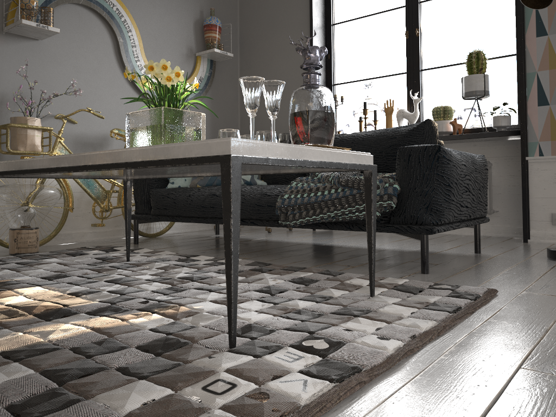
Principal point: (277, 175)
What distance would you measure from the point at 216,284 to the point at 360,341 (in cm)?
91

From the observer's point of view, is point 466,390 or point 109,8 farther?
point 109,8

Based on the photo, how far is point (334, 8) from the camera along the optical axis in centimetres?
469

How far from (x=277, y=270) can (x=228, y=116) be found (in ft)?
9.97

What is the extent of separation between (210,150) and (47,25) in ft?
8.84

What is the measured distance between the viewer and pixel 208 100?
478cm

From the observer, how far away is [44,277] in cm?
206

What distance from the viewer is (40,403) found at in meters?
0.82

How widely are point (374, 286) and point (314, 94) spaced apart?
0.76 metres

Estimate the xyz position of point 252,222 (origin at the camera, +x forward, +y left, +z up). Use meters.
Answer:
(2.73, 0.15, -0.27)

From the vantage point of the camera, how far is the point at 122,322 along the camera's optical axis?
1317 millimetres

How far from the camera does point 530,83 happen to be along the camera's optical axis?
339 centimetres

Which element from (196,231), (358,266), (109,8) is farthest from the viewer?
(196,231)

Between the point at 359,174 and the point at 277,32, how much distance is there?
2.68m

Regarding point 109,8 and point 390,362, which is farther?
point 109,8

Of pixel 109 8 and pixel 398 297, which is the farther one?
pixel 109 8

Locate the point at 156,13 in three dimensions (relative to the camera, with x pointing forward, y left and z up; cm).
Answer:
(431, 109, 145)

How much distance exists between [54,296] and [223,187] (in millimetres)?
979

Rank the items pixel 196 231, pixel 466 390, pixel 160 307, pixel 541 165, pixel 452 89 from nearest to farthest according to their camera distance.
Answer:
pixel 466 390 < pixel 160 307 < pixel 541 165 < pixel 196 231 < pixel 452 89

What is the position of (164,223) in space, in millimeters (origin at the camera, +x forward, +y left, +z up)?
(4314, 1017, -429)

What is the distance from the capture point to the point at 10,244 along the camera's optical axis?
9.50 feet

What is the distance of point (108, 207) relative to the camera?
11.8 feet

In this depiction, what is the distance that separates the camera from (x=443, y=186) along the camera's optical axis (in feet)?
7.13
